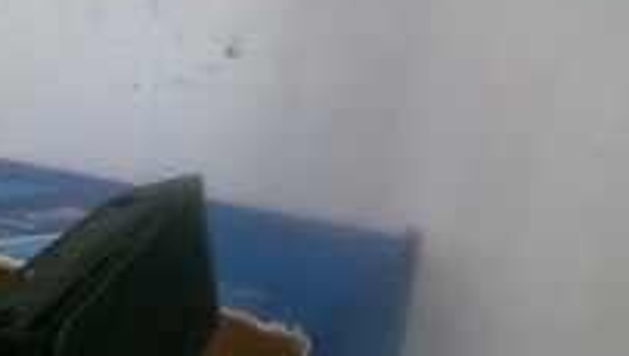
- Distance between the surface at <481, 131> and the surface at <264, 69> please
(in m) Leave out the unit.
= 0.118
- For this photo, is the surface at <26, 109> or the surface at <497, 44> closer to the camera?
= surface at <497, 44>
- what depth is the surface at <264, 69> at
(in m) Leave out the unit.
= 0.362
